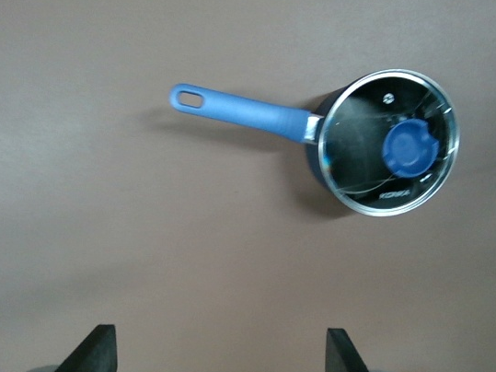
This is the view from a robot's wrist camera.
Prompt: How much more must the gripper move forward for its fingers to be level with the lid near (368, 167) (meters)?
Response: 0.275 m.

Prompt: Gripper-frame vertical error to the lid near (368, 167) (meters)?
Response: Up: 0.094 m.

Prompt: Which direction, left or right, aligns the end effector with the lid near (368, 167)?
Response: Right.

